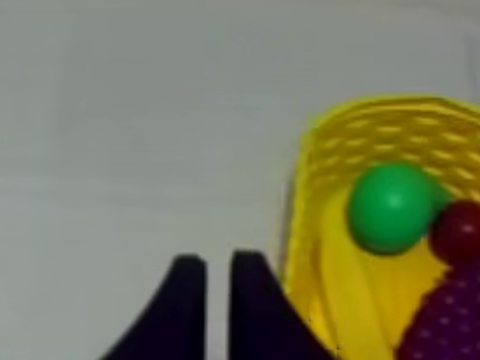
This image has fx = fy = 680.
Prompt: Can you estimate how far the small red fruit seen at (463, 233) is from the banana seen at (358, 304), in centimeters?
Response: roughly 8.8 cm

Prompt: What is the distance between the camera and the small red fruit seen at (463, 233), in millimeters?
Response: roughly 450 mm

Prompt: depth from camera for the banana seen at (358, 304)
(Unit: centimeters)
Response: roughly 44.5 cm

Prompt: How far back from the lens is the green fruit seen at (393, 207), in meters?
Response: roughly 0.446 m

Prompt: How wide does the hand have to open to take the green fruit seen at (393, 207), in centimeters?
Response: roughly 6.2 cm

